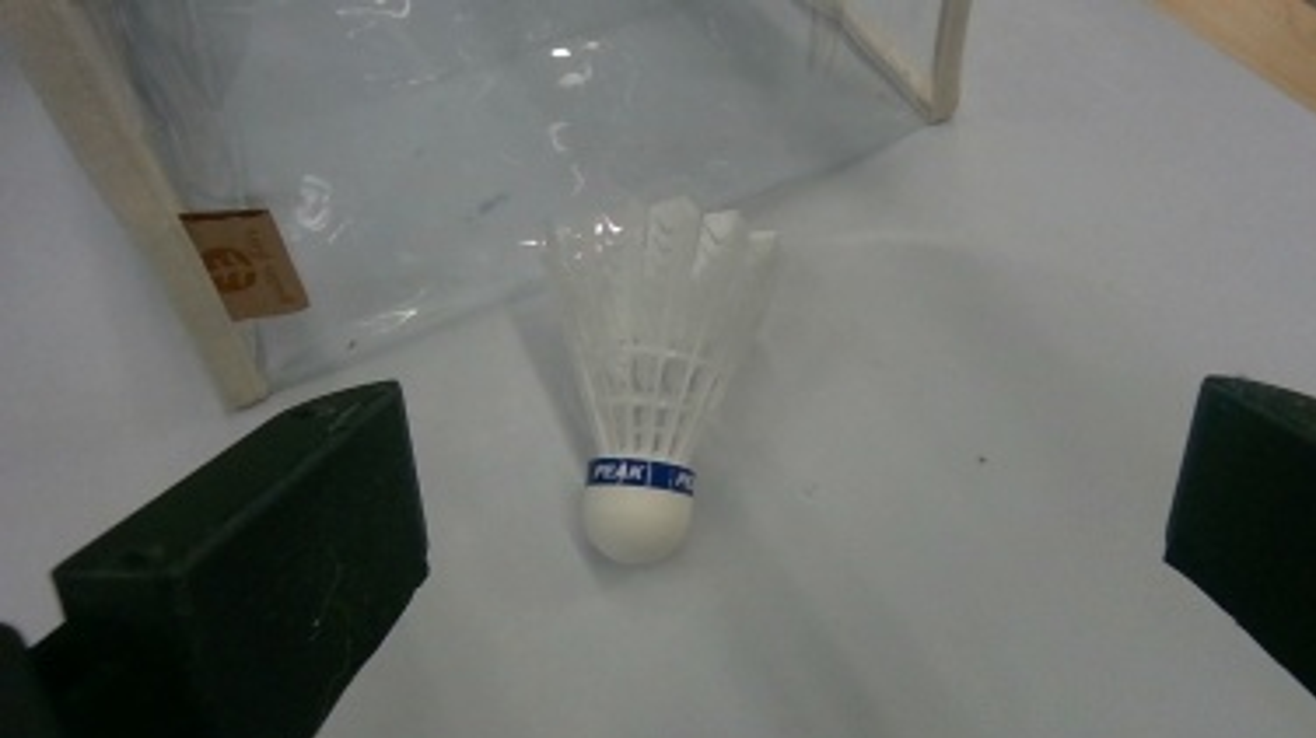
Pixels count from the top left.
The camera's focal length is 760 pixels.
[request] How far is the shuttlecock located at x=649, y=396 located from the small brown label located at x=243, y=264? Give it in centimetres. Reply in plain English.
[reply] The shuttlecock located at x=649, y=396 and the small brown label located at x=243, y=264 are 10.1 centimetres apart.
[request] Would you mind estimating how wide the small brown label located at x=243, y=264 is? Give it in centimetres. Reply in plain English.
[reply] To grasp the small brown label located at x=243, y=264, the gripper must open about 2.0 centimetres.
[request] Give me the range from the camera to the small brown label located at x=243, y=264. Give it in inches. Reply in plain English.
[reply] The range from the camera to the small brown label located at x=243, y=264 is 7.0 inches.
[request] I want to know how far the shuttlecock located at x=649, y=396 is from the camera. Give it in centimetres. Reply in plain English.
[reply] In camera coordinates, the shuttlecock located at x=649, y=396 has a depth of 17.4 centimetres.
